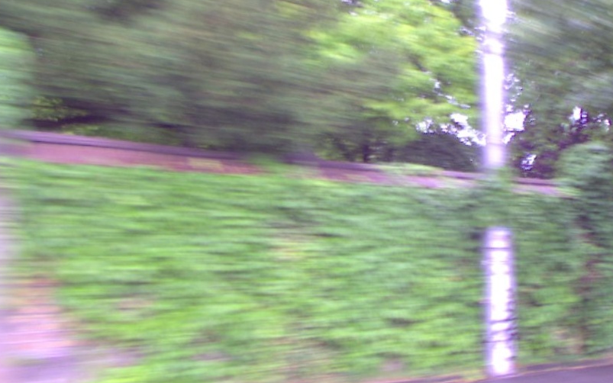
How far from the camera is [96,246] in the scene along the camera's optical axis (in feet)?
23.5

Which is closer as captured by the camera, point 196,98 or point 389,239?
point 196,98

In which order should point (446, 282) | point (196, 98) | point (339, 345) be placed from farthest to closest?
1. point (446, 282)
2. point (339, 345)
3. point (196, 98)

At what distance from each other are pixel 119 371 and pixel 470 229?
4.83 metres

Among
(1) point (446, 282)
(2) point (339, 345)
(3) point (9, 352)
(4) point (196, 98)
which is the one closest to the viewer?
(3) point (9, 352)

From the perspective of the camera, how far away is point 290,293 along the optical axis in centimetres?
832

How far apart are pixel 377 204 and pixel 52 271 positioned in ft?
12.2

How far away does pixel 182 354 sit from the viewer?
7.46 metres

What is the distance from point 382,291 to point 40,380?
377cm

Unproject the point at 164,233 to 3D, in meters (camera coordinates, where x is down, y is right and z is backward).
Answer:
(0.41, -1.34, -7.53)

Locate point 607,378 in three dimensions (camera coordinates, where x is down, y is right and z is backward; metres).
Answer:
(2.28, 3.84, -9.13)

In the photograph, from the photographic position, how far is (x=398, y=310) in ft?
29.3

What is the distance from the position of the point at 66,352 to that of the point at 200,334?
1230 millimetres

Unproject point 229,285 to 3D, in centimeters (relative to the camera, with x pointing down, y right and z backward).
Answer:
(95, -79, -803)

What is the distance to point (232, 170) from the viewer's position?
805 centimetres

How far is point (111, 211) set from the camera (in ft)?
23.9

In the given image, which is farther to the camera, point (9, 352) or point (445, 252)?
point (445, 252)

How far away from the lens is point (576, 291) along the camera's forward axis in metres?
10.9

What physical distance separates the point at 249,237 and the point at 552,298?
4.81 metres

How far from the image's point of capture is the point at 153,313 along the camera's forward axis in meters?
7.47

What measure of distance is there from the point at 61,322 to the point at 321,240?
2.82 meters

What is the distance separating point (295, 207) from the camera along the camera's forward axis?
333 inches

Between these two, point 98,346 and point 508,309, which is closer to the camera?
point 98,346
